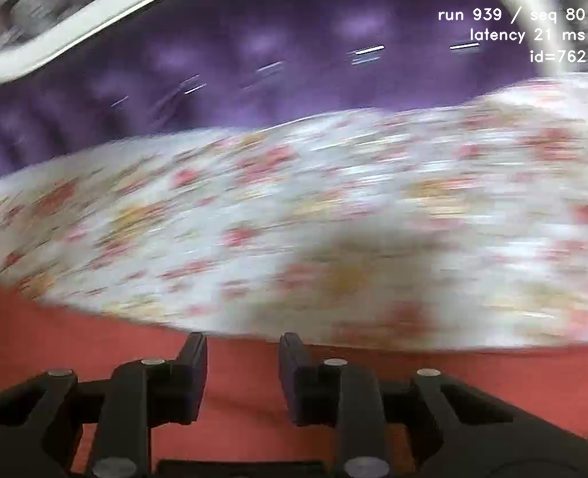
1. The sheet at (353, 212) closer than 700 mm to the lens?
yes
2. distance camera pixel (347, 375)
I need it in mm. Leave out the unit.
92
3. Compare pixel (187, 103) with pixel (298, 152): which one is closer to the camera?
pixel (298, 152)
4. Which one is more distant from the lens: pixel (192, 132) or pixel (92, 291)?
pixel (192, 132)
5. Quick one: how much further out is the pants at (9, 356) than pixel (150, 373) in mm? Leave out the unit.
169
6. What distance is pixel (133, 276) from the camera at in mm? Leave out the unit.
308
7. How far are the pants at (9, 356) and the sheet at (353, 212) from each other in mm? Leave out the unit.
278
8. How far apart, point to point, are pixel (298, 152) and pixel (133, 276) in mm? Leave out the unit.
177
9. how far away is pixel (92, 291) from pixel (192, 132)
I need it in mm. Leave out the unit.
217
